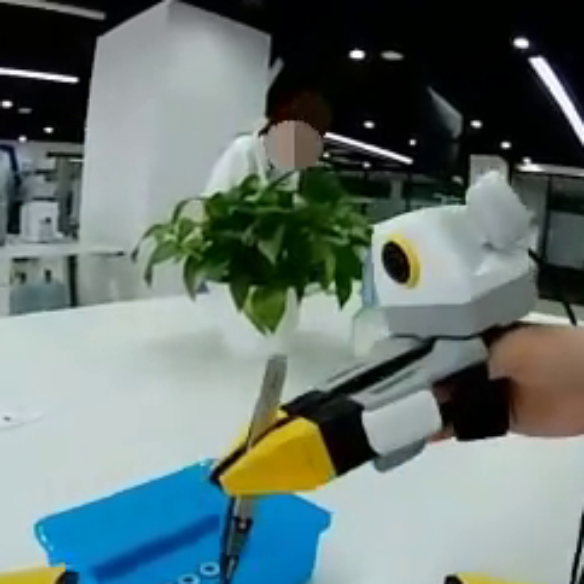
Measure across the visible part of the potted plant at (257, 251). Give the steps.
Physical size ≈ 22.8 cm
Edge pixels: (221, 193), (295, 312)
Size in pixels = √((295 − 221)² + (312 − 193)²) = 140 px
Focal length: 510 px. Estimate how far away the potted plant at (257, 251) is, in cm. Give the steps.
Depth = focal length × physical size ÷ size in pixels = 510 × 22.8 ÷ 140 = 83.1 cm
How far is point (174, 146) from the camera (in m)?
3.020
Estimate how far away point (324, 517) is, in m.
0.331
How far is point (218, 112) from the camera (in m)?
3.167
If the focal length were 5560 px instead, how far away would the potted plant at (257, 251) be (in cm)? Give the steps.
Depth = focal length × physical size ÷ size in pixels = 5560 × 22.8 ÷ 140 = 905.5 cm
